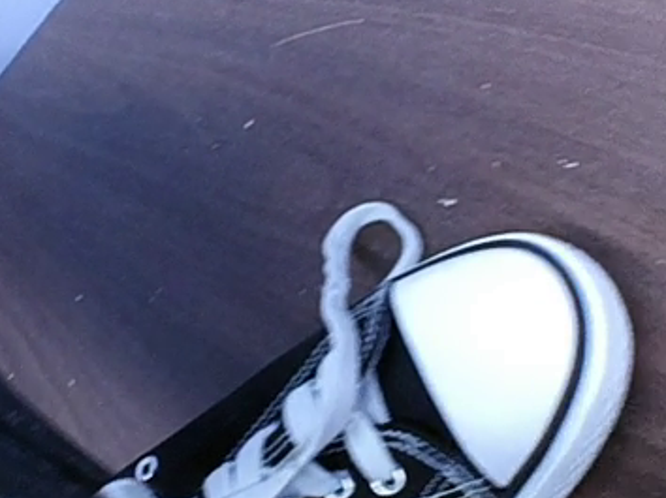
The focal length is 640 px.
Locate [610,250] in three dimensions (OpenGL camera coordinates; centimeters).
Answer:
(9.1, 0.0, -19.7)

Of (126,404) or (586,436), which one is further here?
(126,404)

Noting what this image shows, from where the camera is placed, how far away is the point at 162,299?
0.283 meters

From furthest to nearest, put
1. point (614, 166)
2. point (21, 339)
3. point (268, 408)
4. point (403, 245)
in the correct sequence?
point (21, 339) > point (403, 245) > point (614, 166) > point (268, 408)

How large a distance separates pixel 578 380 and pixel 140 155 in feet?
0.894

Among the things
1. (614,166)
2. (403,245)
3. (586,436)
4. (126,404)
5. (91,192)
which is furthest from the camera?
(91,192)

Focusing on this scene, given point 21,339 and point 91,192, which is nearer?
point 21,339

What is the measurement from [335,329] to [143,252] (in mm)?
153

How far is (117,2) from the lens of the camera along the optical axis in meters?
0.469

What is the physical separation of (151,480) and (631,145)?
201mm

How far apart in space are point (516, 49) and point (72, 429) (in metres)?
0.261

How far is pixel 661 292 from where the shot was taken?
0.597 ft

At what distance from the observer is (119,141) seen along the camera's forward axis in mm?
364

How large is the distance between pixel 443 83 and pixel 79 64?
0.309 meters

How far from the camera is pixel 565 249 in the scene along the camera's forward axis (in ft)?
0.548

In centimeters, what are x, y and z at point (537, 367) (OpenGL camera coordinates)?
(5.2, -2.9, -15.5)

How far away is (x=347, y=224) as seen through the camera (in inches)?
9.60

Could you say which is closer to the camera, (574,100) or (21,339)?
(574,100)

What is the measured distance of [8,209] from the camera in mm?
398

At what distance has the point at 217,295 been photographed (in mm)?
268

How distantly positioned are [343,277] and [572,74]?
0.122 meters

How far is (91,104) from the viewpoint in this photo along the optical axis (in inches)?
16.01

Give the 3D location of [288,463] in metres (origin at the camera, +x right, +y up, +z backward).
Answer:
(-0.011, -0.057, -0.162)
